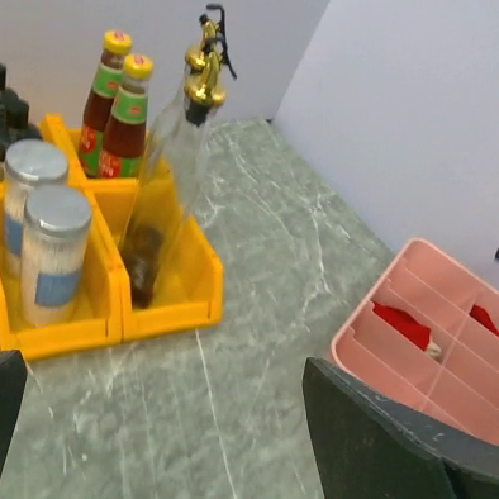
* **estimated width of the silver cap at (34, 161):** 57 millimetres.
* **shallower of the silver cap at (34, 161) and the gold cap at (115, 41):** The silver cap.
